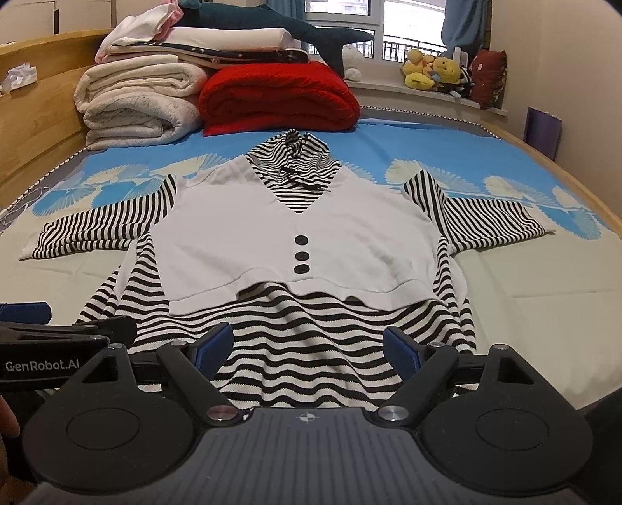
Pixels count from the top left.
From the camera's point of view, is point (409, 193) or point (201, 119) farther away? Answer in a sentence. Point (201, 119) sits farther back.
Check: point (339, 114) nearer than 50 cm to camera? no
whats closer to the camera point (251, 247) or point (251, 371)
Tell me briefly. Point (251, 371), it seems.
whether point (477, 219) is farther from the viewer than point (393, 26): no
